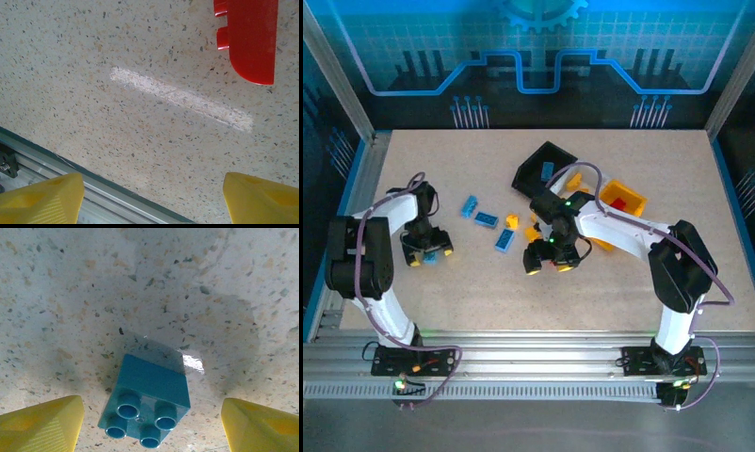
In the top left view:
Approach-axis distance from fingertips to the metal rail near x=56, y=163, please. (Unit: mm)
137 millimeters
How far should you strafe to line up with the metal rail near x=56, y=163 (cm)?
13.9 centimeters to the left
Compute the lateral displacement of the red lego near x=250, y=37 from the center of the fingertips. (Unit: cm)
4.4 centimeters to the right
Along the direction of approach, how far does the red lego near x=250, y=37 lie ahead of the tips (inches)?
0.8 inches
